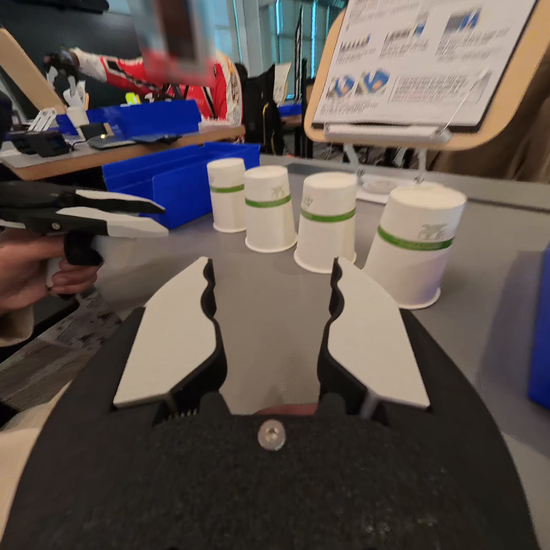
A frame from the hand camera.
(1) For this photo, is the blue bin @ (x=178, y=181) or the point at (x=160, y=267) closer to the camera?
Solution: point at (x=160, y=267)
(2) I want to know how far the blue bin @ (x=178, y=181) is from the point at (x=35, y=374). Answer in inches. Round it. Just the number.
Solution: 50
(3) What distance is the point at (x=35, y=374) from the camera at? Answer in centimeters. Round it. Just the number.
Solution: 105
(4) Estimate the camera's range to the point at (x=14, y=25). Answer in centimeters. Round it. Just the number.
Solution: 235
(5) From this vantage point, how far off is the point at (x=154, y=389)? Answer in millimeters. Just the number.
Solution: 61
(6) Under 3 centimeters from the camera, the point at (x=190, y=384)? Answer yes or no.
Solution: No
